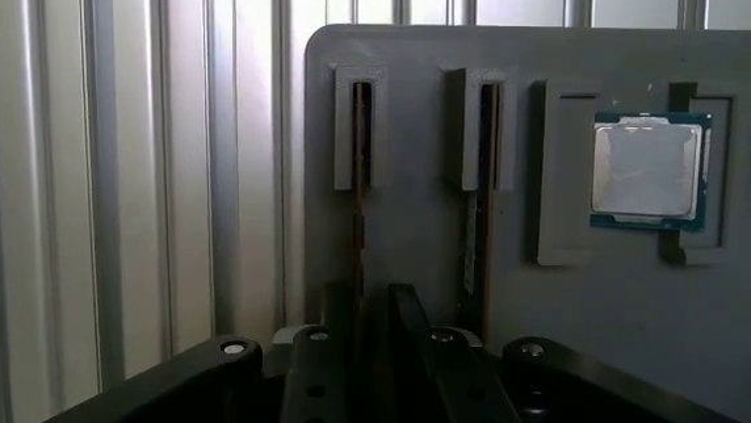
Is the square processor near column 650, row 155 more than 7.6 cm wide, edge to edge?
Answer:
No.
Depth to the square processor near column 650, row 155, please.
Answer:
I'd say 16.1 cm.
